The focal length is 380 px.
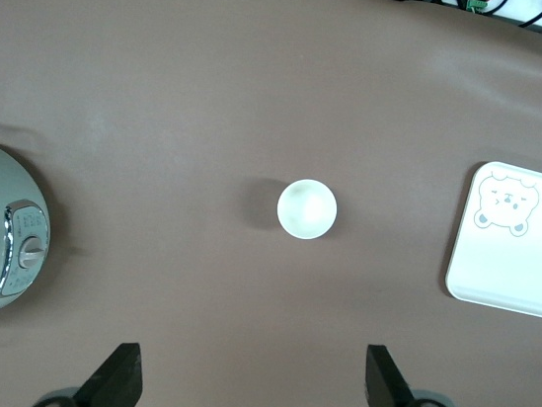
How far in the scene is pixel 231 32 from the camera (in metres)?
0.56

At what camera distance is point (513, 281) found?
0.60 m

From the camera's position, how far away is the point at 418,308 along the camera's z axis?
59.6 cm

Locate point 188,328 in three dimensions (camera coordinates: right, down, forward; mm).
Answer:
(-127, 191, 579)

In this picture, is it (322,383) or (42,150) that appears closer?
(42,150)

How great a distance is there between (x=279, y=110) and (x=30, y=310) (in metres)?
0.48

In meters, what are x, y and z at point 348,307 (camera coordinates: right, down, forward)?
(0.121, 0.163, 0.590)

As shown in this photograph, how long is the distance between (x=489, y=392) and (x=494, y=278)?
19.5 centimetres

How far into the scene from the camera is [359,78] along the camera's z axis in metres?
0.57

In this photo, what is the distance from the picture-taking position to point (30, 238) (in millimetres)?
474

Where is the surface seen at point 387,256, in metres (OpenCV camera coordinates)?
(0.182, 0.082, 0.589)

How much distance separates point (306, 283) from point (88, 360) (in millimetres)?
353

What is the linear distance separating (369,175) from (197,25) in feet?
1.09

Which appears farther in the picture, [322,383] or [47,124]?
[322,383]

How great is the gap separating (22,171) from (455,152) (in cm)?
62.4

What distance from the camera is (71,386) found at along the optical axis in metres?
0.57

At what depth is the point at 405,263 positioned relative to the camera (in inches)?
23.28

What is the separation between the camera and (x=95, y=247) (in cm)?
56.6

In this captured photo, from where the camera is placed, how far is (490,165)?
0.58 m

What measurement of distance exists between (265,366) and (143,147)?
1.249 ft
